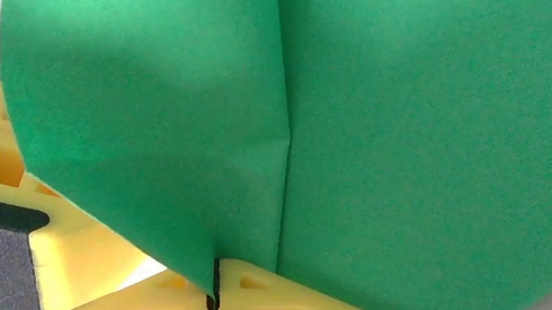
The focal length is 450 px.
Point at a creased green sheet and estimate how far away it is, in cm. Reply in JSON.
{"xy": [141, 59], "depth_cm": 7.0}
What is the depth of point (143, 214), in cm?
7.8
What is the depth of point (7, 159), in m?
0.089
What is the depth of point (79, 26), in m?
0.066
